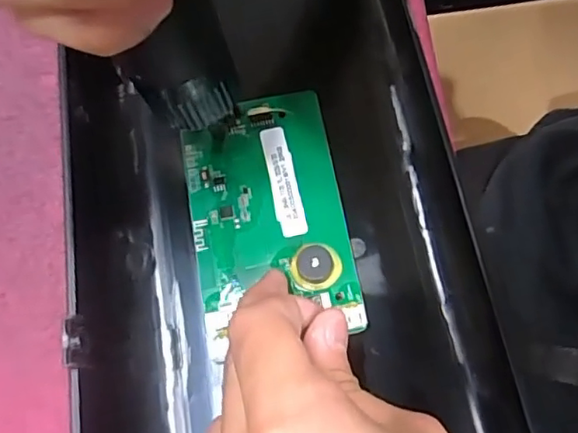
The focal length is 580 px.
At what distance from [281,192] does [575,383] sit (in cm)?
25.6

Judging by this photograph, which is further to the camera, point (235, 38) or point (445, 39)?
point (445, 39)

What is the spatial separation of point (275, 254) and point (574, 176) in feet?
0.933

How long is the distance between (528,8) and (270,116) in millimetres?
410

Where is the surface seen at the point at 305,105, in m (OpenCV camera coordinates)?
(0.008, -0.049, 0.251)

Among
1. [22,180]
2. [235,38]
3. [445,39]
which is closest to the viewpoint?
[22,180]

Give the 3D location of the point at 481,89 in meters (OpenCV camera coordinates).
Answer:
(0.198, -0.131, 0.567)

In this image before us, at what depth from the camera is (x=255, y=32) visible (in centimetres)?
33.8

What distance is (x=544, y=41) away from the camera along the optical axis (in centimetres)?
55.0

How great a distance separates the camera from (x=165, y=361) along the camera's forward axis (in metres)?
0.226

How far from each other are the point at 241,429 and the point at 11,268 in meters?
0.140

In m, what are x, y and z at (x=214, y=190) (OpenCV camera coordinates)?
(-0.030, -0.011, 0.242)

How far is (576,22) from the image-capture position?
0.544 meters

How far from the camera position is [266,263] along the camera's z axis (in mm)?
230

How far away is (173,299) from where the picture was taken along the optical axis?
0.235 meters

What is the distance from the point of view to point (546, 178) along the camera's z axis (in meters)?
0.420

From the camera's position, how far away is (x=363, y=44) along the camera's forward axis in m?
0.335

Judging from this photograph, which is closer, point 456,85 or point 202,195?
point 202,195

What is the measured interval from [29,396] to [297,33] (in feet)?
0.753

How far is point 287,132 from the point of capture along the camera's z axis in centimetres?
24.8

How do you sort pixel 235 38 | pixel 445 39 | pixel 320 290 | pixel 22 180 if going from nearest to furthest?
1. pixel 320 290
2. pixel 22 180
3. pixel 235 38
4. pixel 445 39

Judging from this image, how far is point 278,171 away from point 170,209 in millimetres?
47

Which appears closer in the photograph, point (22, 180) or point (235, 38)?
point (22, 180)
